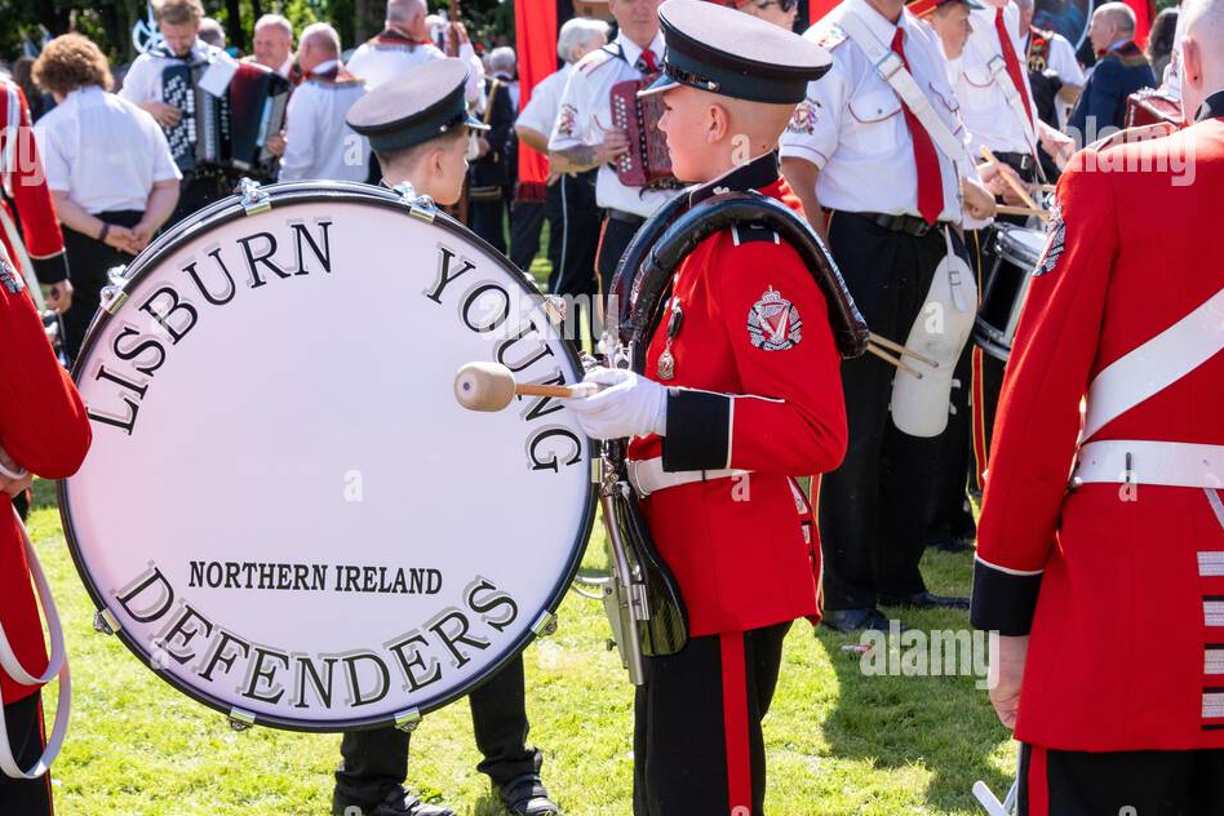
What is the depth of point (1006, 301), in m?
4.754
